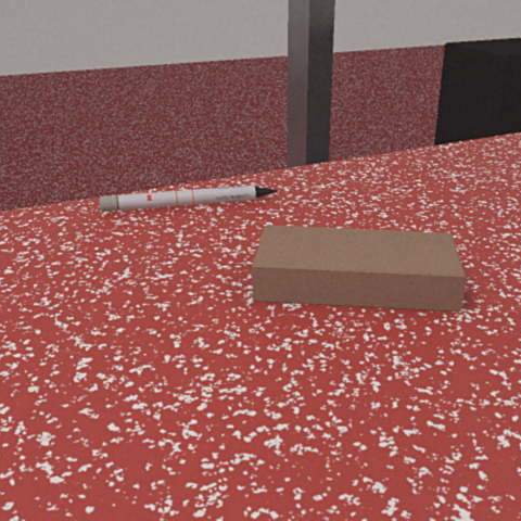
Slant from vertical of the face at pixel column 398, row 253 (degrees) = 90
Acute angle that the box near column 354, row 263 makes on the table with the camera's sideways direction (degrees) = 7
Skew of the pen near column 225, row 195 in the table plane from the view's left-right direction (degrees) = 13
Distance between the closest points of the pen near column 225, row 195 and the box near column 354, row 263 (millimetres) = 78
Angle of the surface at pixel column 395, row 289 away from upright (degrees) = 0
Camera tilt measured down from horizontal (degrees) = 26
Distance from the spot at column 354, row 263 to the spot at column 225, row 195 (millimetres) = 134
